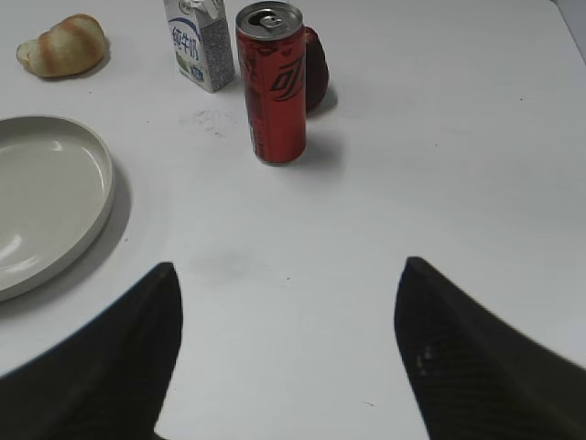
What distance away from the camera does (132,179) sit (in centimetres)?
43.7

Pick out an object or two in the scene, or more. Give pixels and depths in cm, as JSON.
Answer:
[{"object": "plate", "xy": [55, 196], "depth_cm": 42.0}, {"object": "cola", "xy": [272, 82], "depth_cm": 36.4}, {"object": "red fruit", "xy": [313, 69], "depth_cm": 45.0}]

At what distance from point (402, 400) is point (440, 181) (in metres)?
0.203

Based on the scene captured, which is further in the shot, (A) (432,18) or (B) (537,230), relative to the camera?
(A) (432,18)

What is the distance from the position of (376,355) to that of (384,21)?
0.441 m

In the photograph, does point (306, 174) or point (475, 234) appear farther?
point (306, 174)

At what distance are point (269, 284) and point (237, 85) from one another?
0.854 ft

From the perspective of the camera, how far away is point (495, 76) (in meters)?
0.514

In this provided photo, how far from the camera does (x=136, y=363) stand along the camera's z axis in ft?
0.300

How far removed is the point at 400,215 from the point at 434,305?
313 millimetres

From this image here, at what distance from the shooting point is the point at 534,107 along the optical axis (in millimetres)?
479

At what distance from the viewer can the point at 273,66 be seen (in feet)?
1.154

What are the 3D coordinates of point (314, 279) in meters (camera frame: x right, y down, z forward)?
(0.016, 0.061, 0.364)

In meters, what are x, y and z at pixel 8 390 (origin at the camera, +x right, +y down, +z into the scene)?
(-0.043, 0.028, 0.068)

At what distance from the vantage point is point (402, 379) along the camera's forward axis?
0.314 metres

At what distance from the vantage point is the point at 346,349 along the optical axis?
328mm

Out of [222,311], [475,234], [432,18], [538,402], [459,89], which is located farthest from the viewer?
[432,18]

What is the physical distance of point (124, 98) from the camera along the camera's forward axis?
0.512m
